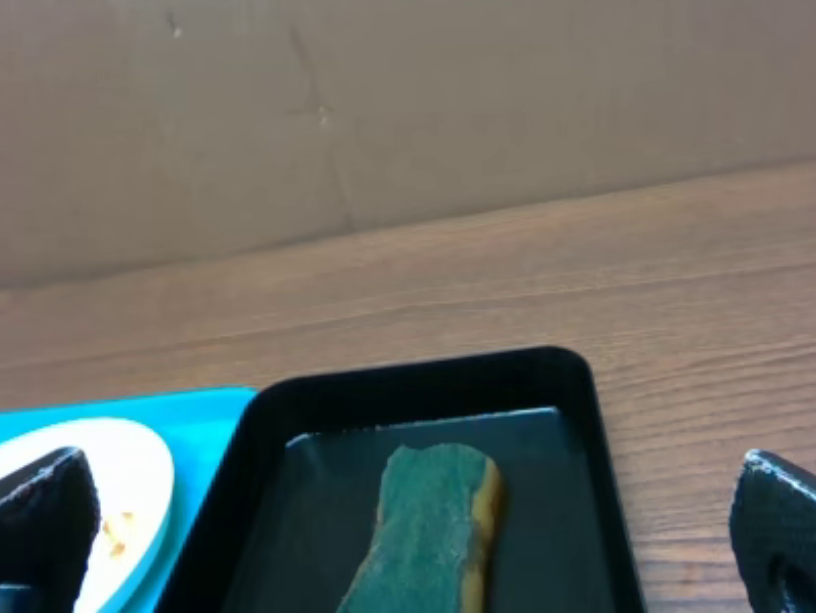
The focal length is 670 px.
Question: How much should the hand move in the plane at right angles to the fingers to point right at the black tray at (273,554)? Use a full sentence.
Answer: You point straight at the black tray after moving 2.6 in left and 7.7 in down.

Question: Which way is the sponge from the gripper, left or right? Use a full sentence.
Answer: The sponge lies to the gripper's right.

